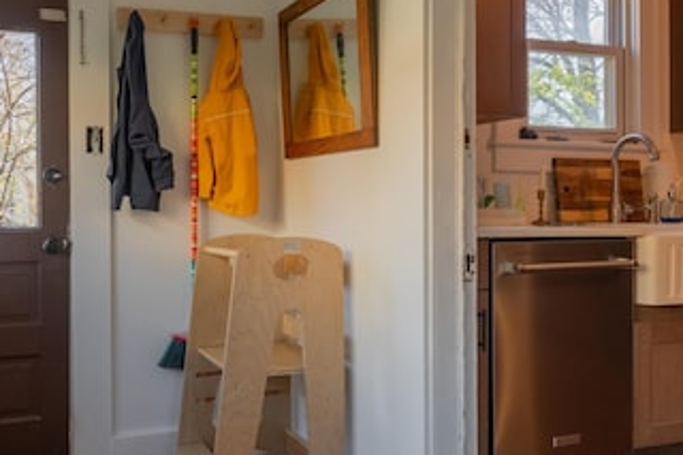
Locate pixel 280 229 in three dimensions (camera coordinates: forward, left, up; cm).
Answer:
(280, 26, -1)

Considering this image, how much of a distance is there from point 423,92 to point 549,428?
1.36 meters

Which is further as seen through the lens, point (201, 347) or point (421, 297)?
point (201, 347)

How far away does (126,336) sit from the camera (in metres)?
2.55

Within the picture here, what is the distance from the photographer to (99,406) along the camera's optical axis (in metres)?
2.49

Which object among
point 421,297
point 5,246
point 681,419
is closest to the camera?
point 421,297

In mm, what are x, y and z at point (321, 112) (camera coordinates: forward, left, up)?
(2451, 83, 415)

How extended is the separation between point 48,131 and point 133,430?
1205 millimetres

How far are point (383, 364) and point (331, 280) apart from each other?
0.30 meters

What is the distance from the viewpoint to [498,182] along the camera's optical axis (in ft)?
10.1

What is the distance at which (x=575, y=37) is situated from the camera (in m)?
3.34

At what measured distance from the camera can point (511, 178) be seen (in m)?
3.12

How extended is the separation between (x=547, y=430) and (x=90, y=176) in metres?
1.88

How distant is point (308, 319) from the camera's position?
2.18 meters

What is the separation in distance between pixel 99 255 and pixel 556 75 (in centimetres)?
220

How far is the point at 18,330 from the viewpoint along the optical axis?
2.36 metres

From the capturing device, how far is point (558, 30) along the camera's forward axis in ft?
10.8

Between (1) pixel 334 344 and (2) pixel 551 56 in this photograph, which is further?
(2) pixel 551 56

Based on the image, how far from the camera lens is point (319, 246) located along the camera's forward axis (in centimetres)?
222

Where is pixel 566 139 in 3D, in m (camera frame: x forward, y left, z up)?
(3.27, -0.98, 0.40)

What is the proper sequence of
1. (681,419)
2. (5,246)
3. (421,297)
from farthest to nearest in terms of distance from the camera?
(681,419) → (5,246) → (421,297)

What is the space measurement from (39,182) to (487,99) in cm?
171

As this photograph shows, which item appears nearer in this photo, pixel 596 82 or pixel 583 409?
pixel 583 409
